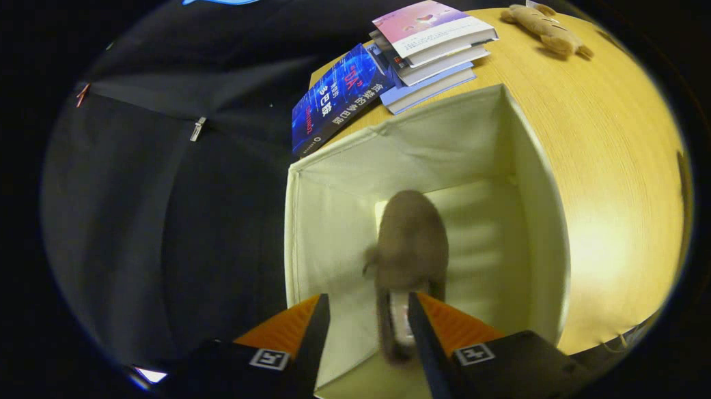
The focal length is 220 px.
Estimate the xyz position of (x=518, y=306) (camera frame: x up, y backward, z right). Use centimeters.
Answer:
(-13.5, -17.2, 17.9)

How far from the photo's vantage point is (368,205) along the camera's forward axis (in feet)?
0.943

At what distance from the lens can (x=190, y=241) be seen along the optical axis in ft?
1.964

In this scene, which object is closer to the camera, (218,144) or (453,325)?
(453,325)

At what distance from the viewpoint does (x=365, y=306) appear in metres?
0.233

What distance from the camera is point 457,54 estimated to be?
0.239 metres

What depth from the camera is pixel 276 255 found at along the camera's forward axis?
79.9 cm

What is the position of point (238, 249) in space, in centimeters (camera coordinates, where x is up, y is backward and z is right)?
(-19.9, -71.1, -42.6)

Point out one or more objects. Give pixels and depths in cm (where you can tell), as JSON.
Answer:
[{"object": "wooden worktop", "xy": [615, 160]}, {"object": "dark blue book", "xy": [339, 99], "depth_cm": 36.9}, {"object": "tan plush toy", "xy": [546, 29]}, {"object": "small metal clip", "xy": [198, 128], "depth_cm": 68.0}]

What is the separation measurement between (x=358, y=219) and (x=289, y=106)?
78.5 cm

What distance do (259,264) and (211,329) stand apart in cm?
36.1

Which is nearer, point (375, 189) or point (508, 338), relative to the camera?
point (508, 338)

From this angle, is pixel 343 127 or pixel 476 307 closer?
pixel 476 307

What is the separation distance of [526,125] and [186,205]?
864 millimetres

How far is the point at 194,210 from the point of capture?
2.089 feet

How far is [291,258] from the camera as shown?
7.17 inches

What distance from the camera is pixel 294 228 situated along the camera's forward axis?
191mm

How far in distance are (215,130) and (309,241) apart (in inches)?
32.79
